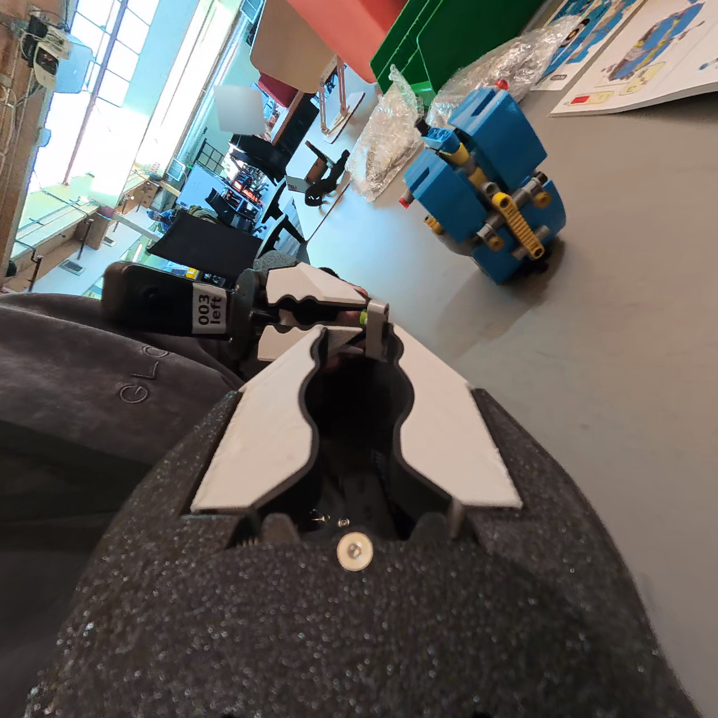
point-to-point distance the partly built blue brick model located at column 485, row 194–the point at column 247, row 229 ... 4.620 meters
the point at column 573, row 240 vs the partly built blue brick model located at column 485, row 194 depth delta ... 0.039 meters
distant one of the green bin located at column 447, row 39, the beam located at column 376, row 326 ... the green bin
dist the beam located at column 376, row 326 to the green bin located at column 447, row 39 ... 0.446 meters
depth reading for the point at column 709, row 456 ... 0.129 meters
the point at column 286, row 259 range from camera ... 0.197 meters
spatial distance the point at column 69, row 171 to the point at column 573, row 240 ... 7.033 meters
